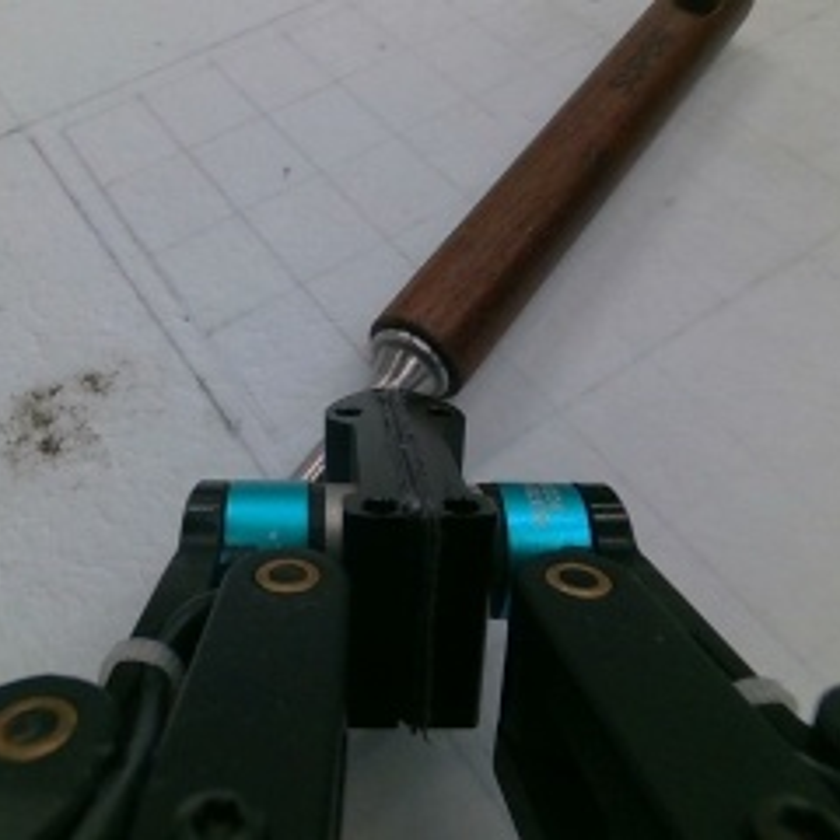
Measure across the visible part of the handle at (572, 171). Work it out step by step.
True size: about 1.6 cm
Opposite edges: (532, 140), (601, 193)
Size in the image = sqrt((601 - 532)^2 + (193 - 140)^2) = 87 px
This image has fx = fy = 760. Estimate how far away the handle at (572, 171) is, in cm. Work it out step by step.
Distance from the camera = focal length * true size / size in the image = 760 * 1.6 / 87 = 14.0 cm
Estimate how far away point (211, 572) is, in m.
0.079
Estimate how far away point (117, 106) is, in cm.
17.5
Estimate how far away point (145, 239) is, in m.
0.151
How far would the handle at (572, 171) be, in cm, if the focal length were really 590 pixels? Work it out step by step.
Distance from the camera = focal length * true size / size in the image = 590 * 1.6 / 87 = 10.9 cm
